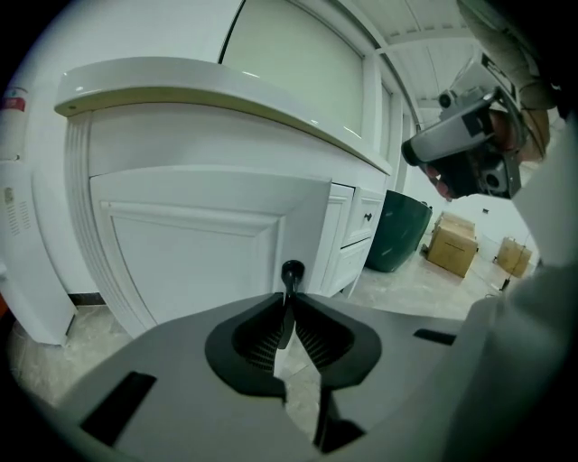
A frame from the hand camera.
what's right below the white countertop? a white cabinet with a door and drawers
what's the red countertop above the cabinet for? the countertop is white, not red
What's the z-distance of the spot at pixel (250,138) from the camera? Approximately 185 millimeters.
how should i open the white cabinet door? grip the dark knob and pull gently
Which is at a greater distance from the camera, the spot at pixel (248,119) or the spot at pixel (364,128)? The spot at pixel (364,128).
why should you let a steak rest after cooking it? resting helps the meat hold on to its juices when you cut it.
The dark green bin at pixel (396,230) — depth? Approximately 784 millimeters.
